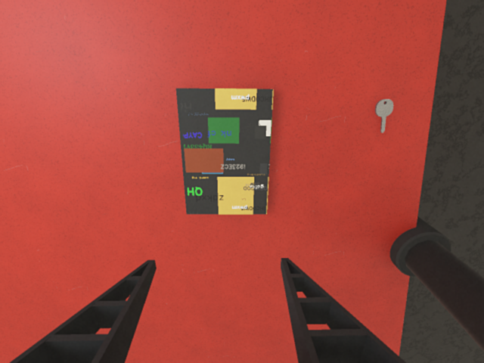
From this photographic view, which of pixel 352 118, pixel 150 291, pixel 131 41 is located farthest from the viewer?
pixel 150 291

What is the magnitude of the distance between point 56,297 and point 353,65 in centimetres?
60.8

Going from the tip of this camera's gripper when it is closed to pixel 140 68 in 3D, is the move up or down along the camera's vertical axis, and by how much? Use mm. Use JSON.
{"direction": "up", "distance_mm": 182}

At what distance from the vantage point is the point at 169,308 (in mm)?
455

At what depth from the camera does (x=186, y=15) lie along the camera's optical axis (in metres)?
0.286

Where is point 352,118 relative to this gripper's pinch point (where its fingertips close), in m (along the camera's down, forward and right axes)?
(-0.127, 0.215, 0.163)

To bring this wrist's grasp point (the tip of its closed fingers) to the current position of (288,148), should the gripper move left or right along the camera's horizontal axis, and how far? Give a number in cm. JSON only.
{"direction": "right", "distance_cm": 7.8}

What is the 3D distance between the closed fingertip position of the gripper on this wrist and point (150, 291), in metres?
0.388

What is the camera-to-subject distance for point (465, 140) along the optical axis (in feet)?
4.028

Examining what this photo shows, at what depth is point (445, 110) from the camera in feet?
3.840

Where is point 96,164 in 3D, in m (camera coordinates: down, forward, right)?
(-0.025, 0.350, -0.209)

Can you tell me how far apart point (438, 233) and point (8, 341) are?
0.809 meters

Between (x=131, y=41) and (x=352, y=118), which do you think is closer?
(x=131, y=41)

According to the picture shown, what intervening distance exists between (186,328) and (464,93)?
1.509 metres

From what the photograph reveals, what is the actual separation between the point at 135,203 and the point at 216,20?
0.275 meters

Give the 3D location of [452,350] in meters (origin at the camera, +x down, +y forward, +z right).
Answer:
(1.263, 1.816, 1.574)

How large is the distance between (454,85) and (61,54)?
149.8cm

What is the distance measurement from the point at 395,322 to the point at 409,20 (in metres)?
0.520

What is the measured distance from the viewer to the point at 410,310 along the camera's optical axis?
1.653 metres

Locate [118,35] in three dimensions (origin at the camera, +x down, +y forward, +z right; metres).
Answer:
(-0.176, 0.292, -0.149)

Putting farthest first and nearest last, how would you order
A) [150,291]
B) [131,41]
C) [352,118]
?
1. [150,291]
2. [352,118]
3. [131,41]

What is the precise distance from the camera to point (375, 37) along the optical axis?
29.9cm

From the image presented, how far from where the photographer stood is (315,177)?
365mm

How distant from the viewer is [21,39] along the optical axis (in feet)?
0.956

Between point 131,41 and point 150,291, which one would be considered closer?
point 131,41

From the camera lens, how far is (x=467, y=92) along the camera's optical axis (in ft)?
3.747
